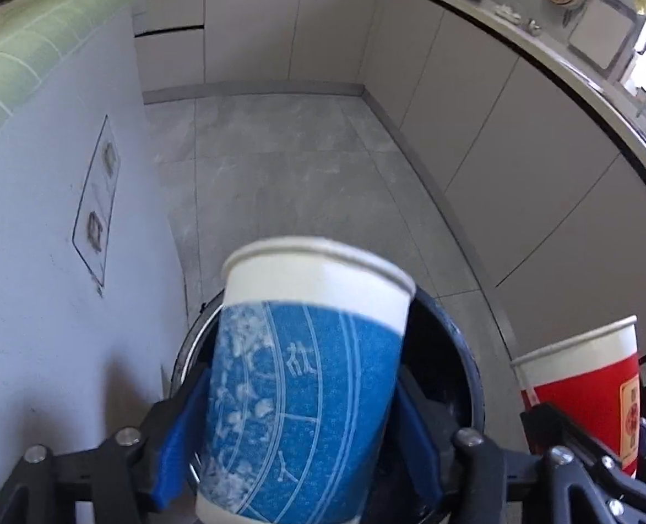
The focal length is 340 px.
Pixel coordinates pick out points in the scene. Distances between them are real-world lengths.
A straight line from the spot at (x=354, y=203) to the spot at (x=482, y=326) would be 0.68 m long.
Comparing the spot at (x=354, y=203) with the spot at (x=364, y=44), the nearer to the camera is the spot at (x=354, y=203).
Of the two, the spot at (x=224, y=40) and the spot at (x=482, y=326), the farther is the spot at (x=224, y=40).
